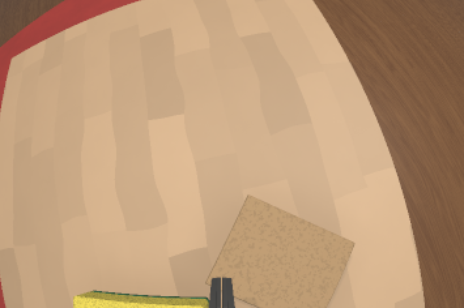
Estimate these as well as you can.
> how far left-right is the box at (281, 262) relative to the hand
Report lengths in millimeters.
Something like 43mm right.
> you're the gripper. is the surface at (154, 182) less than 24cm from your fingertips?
Yes.
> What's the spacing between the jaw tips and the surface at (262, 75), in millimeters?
roughly 203mm
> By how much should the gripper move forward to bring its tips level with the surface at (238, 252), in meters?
0.047m.
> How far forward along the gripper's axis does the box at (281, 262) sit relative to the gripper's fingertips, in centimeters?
Looks like 4.0cm.
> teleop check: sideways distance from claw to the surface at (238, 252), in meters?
About 0.012m right, I think.
